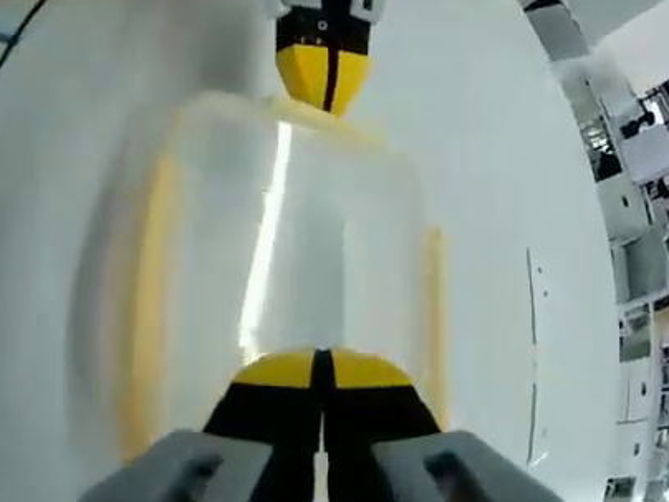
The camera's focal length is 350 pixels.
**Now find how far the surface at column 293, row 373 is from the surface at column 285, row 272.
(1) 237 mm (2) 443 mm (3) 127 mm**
3

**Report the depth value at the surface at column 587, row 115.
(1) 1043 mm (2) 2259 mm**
2

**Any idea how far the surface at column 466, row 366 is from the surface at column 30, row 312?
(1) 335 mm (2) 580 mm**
1

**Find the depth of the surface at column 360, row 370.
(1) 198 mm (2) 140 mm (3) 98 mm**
3

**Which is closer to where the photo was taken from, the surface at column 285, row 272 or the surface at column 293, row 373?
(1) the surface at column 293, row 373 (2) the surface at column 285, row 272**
1

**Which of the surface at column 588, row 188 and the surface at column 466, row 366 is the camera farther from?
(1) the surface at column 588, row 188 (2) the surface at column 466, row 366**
1

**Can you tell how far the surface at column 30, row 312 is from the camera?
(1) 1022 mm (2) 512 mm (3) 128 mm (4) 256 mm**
3

